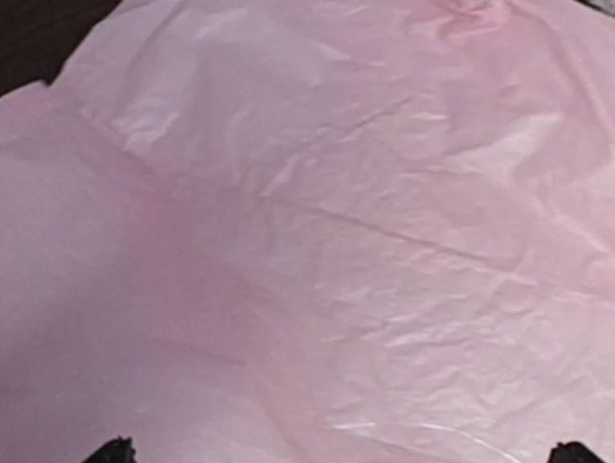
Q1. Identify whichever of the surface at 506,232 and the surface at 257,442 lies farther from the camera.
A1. The surface at 506,232.

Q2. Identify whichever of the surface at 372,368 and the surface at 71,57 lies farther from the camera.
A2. The surface at 71,57.

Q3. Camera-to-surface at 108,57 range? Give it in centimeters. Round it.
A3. 39 cm.

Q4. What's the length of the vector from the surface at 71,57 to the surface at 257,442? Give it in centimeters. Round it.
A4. 31 cm.

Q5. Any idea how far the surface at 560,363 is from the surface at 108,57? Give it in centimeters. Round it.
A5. 39 cm.

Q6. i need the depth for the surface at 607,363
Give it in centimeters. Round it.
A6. 36 cm.

